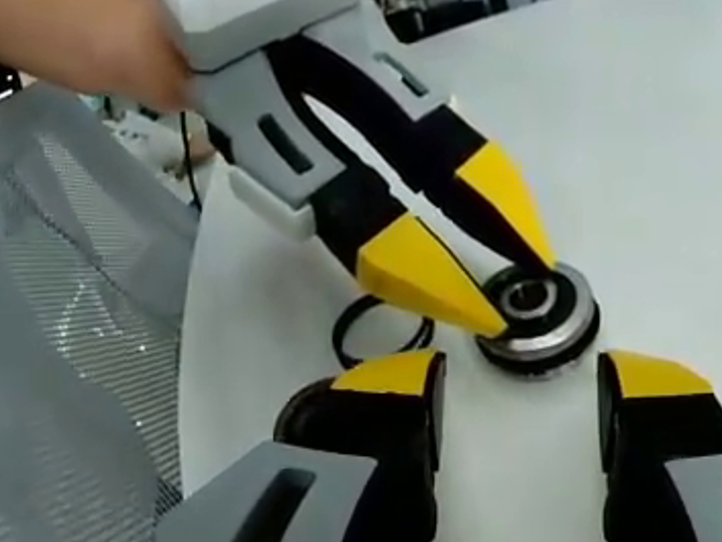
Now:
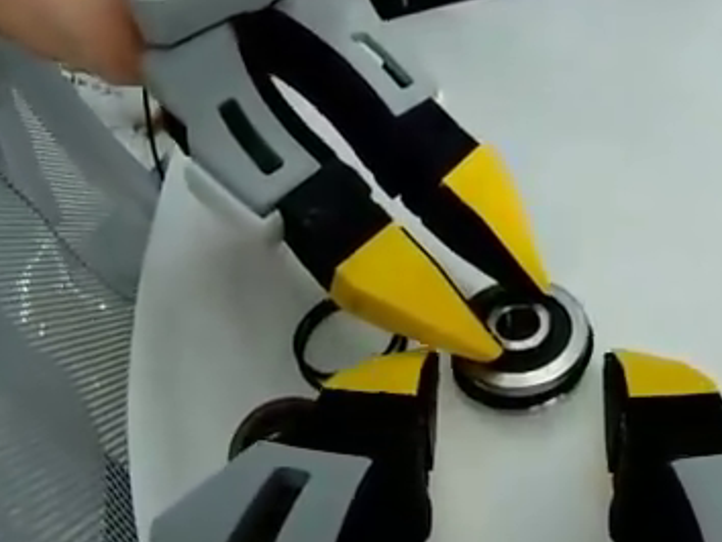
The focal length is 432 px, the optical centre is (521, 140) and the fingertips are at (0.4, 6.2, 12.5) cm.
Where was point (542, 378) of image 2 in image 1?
[550, 342]
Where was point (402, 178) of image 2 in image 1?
[421, 174]
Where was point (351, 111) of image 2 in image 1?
[374, 119]
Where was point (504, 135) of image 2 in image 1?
[517, 138]
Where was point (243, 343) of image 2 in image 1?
[287, 339]
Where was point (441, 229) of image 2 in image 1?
[457, 216]
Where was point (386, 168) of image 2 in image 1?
[407, 165]
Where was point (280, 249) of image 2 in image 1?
[312, 242]
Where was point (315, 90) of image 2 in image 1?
[341, 103]
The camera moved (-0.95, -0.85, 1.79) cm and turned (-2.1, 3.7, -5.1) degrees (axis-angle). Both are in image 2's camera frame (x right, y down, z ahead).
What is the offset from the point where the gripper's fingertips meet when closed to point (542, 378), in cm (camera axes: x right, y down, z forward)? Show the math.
In image 1: (550, 342)
Lens distortion: too large to triangulate
Depth by eye ≈ 10.7 cm
Right of the camera ≈ 0.6 cm
Down from the camera ≈ 6.6 cm
From the fingertips = (right, down, depth) - fingertips = (0.6, 6.6, 10.7) - (0.4, 6.2, 12.5) = (0.2, 0.4, -1.8) cm
Between the fingers? yes
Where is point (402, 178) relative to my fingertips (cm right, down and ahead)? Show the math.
In image 1: (421, 174)
Lens distortion: small
With the camera's turn undone = (421, 174) rotated by (2.1, -3.7, 5.1) degrees = (389, 148)
Shift in y = 148 - 178 = -30 px
Pixels from centre = 148 - 140 = 8 px
Depth = (focal length · move down - pixels from centre · move ahead) / shift = (432 · (-0.85) - 8 · 1.79) / (-30) = (-367.2 - 14.32) / (-30) = -381.52 / (-30) = 12.7 cm
Right of the camera = (x - centre x) · depth / focal length = (402 - 521) · 12.7 / 432 = -3.5 cm
Down from the camera = (y - centre y) · depth / focal length = (178 - 140) · 12.7 / 432 = 1.1 cm
From the fingertips = (right, down, depth) - fingertips = (-3.5, 1.1, 12.7) - (0.4, 6.2, 12.5) = (-3.9, -5.1, 0.2) cm
Between the fingers? no
